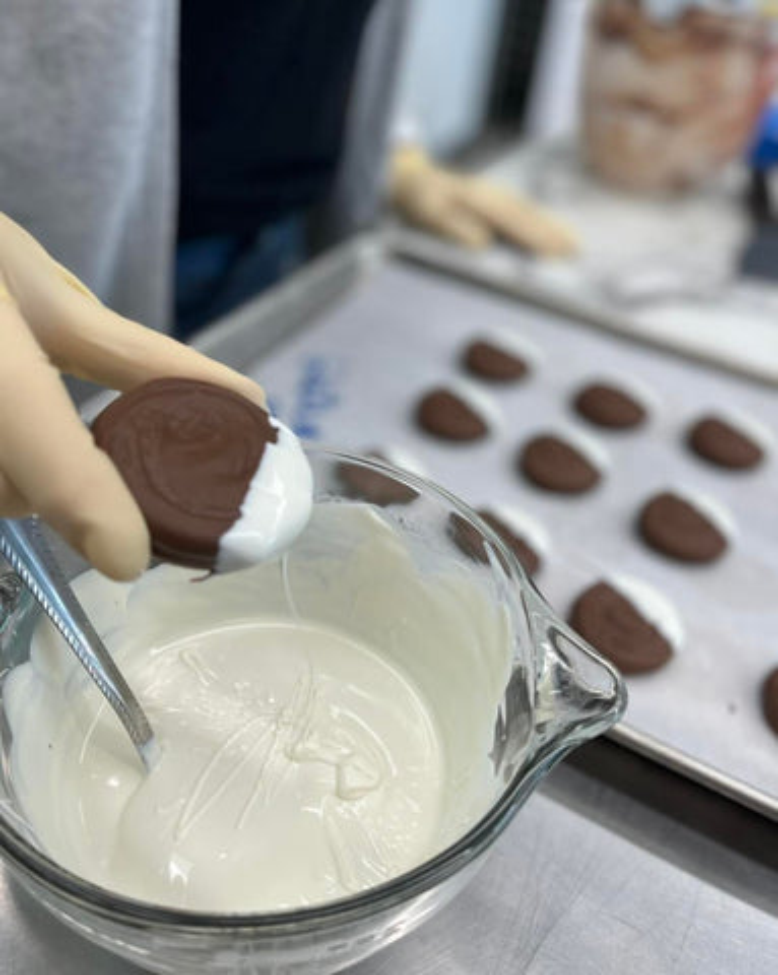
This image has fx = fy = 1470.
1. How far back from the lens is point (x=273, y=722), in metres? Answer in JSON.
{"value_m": 0.390}
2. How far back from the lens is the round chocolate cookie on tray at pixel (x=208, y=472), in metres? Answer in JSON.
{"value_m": 0.325}
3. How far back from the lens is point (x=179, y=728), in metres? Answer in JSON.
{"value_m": 0.383}
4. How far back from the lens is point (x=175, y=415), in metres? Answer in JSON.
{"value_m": 0.328}
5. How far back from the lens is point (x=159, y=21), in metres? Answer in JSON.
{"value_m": 0.475}
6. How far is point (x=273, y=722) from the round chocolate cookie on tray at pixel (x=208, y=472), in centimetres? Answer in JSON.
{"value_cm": 9.3}
